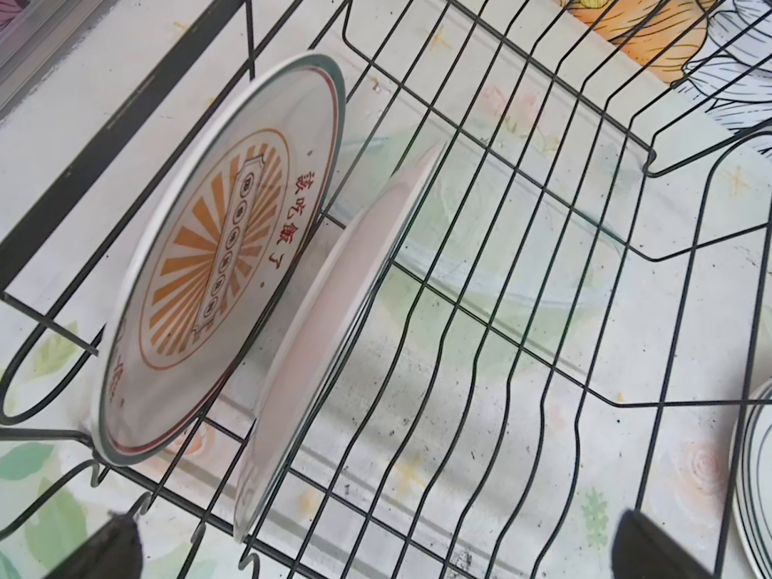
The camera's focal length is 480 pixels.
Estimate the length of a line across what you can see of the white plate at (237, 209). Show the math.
Real span: about 16.4 cm
Edge pixels: (110, 460), (318, 54)
Span in pixels = sqrt((318 - 110)^2 + (460 - 54)^2) = 456 px
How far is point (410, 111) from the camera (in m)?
0.373
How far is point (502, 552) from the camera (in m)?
0.303
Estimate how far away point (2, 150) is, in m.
0.284
